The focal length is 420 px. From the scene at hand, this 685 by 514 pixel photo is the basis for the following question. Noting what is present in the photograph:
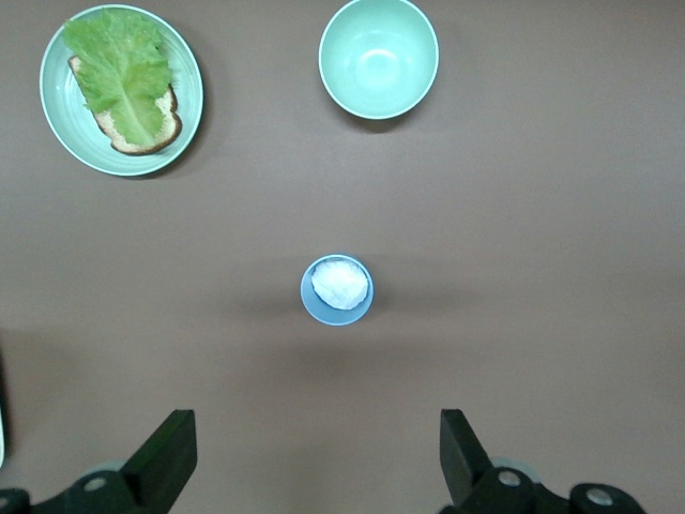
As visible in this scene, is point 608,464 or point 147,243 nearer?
point 147,243

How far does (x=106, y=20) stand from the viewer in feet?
1.592

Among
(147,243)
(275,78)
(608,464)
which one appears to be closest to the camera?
(275,78)

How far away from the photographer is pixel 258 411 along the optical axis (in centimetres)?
58.7

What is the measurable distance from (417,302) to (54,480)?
1.951ft

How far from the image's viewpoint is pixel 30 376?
22.99 inches

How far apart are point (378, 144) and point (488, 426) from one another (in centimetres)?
41.9

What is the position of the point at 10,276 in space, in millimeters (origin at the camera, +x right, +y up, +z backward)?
(-459, -21, -562)

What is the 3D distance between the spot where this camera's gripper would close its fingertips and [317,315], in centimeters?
37.3

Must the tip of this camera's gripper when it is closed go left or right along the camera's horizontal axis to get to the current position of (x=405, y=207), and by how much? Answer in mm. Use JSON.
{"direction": "right", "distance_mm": 87}

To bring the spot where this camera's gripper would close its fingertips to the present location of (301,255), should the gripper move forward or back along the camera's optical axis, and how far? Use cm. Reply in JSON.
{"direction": "forward", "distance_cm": 38.7}

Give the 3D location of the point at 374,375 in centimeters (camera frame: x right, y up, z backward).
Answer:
(3.9, -15.8, -57.6)

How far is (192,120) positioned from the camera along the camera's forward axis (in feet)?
1.705

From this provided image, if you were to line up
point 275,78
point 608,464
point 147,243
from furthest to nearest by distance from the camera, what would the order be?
1. point 608,464
2. point 147,243
3. point 275,78

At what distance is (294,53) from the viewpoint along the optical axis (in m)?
0.513

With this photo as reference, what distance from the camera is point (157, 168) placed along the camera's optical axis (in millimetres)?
517

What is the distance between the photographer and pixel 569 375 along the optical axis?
1.873 feet

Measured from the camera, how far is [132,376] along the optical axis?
22.89 inches

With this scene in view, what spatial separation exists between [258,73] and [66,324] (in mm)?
430

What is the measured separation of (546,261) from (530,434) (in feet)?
0.813

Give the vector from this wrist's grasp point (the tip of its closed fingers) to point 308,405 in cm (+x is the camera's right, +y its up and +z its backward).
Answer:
(-4.2, -14.0, -42.0)

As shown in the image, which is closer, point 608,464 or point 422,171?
point 422,171

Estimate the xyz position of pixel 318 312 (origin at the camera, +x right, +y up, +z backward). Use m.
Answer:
(-0.036, -0.066, -0.541)

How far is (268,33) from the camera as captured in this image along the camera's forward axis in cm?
51.0

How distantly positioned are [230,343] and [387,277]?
23.4cm

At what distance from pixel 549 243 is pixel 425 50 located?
0.290m
